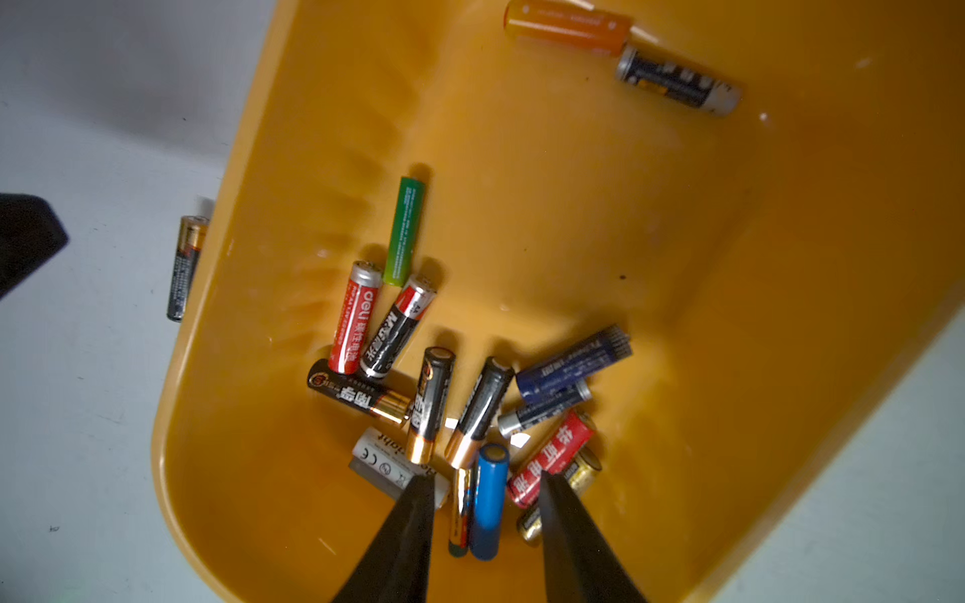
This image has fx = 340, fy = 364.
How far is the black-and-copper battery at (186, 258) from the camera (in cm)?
15.9
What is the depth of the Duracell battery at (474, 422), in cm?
15.1
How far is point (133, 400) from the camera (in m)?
0.19
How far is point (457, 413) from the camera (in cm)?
15.6
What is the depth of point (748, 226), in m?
0.12
